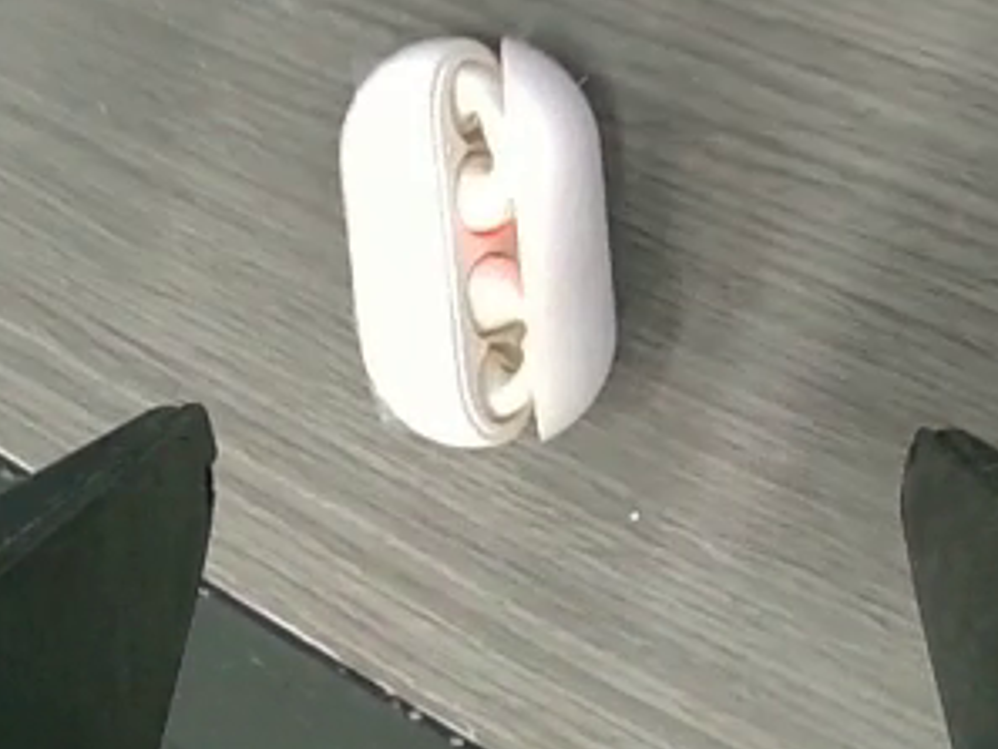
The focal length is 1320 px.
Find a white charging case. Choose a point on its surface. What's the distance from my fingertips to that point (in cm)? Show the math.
Where the fingertips would meet: at (551, 463), depth: about 14.9 cm
White charging case: at (472, 139), depth: about 20.7 cm
Ahead = object depth - fingertip depth = 20.7 - 14.9 = 5.8 cm
Right of the fingertips: about -1.4 cm
Down from the fingertips: about -4.4 cm
Total distance = sqrt(ahead^2 + right^2 + down^2) = sqrt(5.8^2 + (-1.4)^2 + (-4.4)^2) = 7.4 cm
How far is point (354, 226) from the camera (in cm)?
21.7
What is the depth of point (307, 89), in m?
0.242
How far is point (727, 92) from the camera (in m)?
0.212
